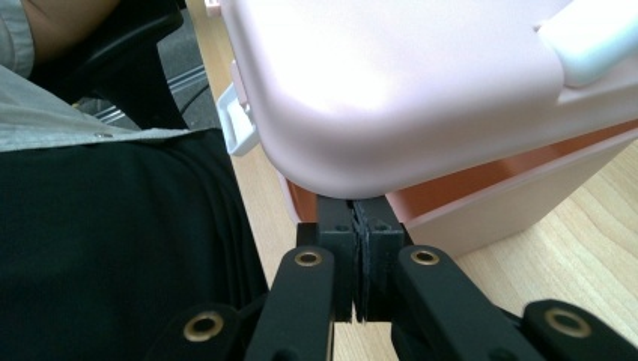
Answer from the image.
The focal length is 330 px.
Looking through the camera, point column 161, row 274 is about 0.24 m away.
The Euclidean distance from point column 468, row 208 to point column 456, row 115 measures 0.05 m.
The distance between the lens and point column 456, row 115 is 0.08 m.
The photo places point column 468, row 208 at a depth of 0.12 m.
Looking through the camera, point column 366, row 104 is about 0.07 m away.
